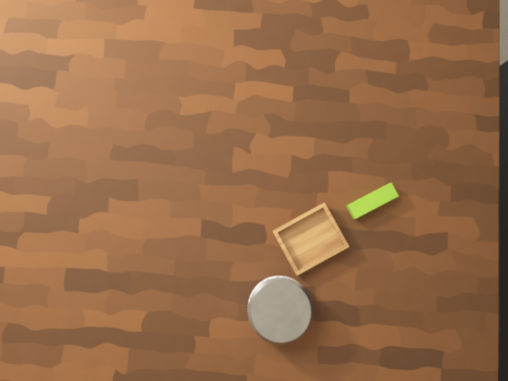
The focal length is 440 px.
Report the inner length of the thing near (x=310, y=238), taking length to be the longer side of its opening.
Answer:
7 cm
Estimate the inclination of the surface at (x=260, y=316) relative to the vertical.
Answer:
90 degrees
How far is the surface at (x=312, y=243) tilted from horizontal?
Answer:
0 degrees
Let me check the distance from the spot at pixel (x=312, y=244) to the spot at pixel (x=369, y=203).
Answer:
9 cm
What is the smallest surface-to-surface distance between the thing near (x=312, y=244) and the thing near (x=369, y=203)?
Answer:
3 cm
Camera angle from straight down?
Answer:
6 degrees
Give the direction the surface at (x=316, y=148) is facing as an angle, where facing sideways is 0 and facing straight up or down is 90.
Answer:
90 degrees
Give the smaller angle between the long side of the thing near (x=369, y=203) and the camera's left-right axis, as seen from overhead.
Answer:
27 degrees
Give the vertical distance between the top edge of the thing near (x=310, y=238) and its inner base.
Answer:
1 cm
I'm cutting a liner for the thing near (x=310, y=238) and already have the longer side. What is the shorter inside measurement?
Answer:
6 cm
